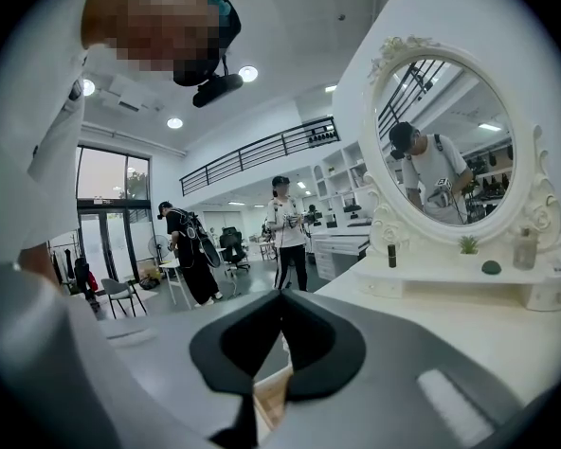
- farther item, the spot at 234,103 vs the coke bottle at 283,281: Not found
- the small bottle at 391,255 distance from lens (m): 0.38
